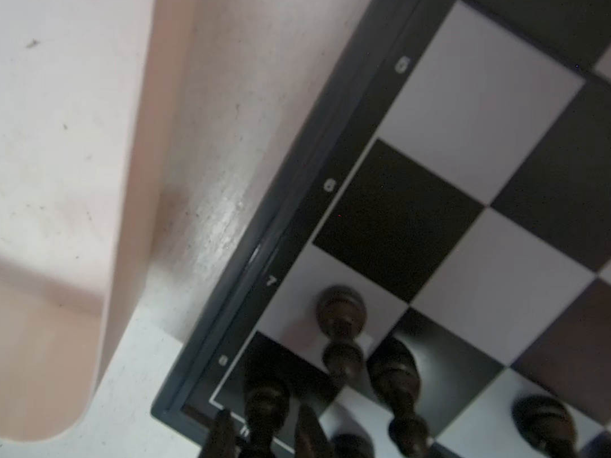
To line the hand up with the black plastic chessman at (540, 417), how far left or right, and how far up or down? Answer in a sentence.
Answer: You point straight at the black plastic chessman at (540, 417) after moving 2.6 inches right and 0.3 inches up.
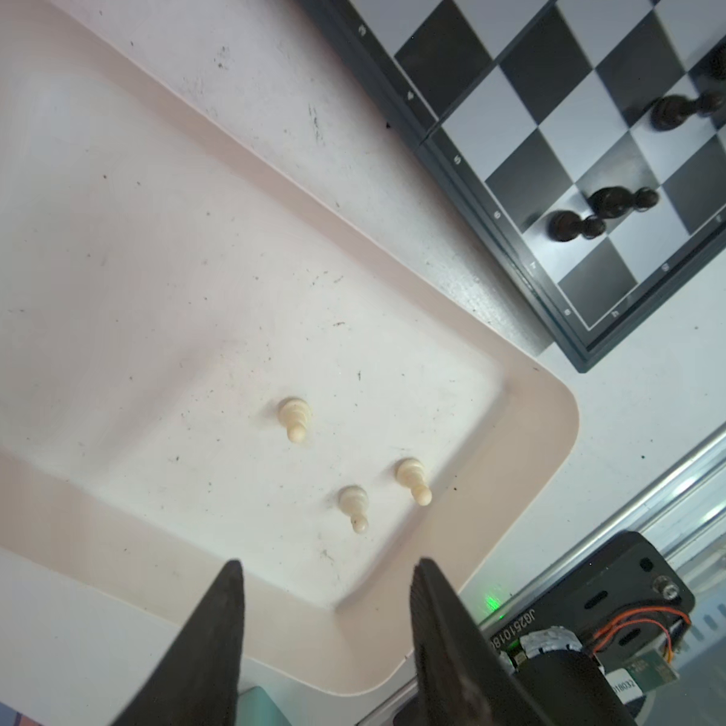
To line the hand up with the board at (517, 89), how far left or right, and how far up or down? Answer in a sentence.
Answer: You point straight at the board at (517, 89) after moving 3.0 inches right and 4.1 inches up.
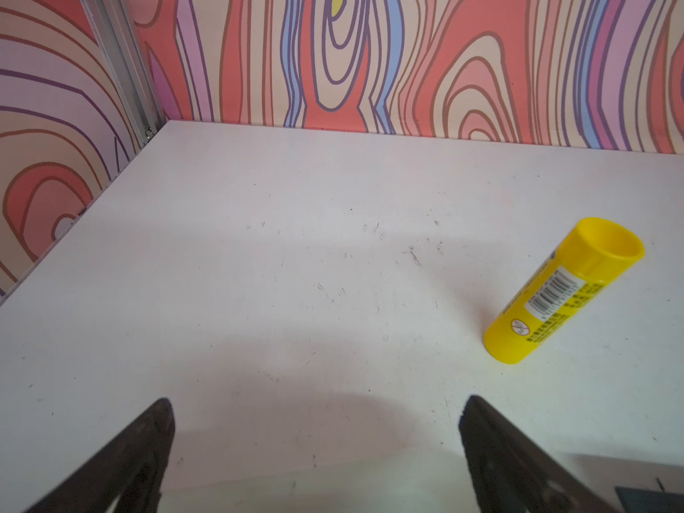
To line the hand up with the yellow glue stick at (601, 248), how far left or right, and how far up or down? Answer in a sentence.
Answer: You point straight at the yellow glue stick at (601, 248) after moving 5.1 inches right and 1.2 inches up.
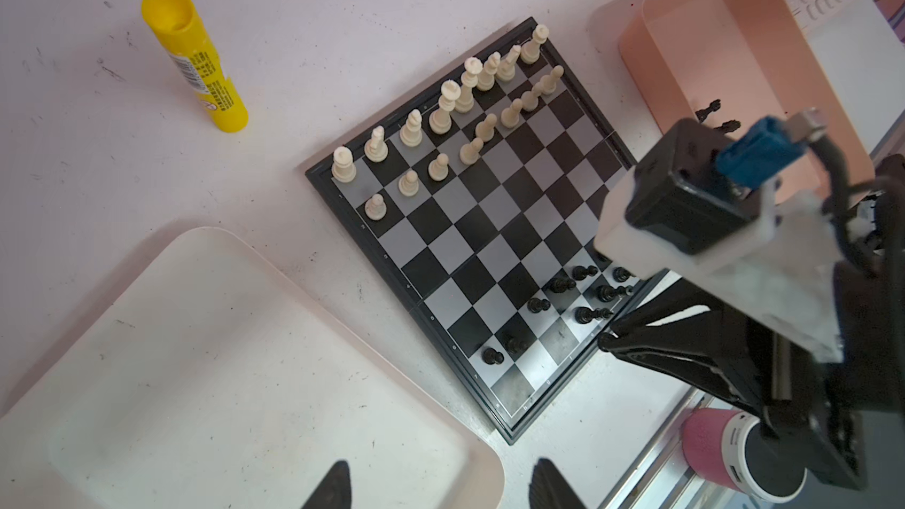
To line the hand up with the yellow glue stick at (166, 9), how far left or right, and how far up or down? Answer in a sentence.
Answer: You point straight at the yellow glue stick at (166, 9) after moving 5.6 inches left and 4.9 inches up.
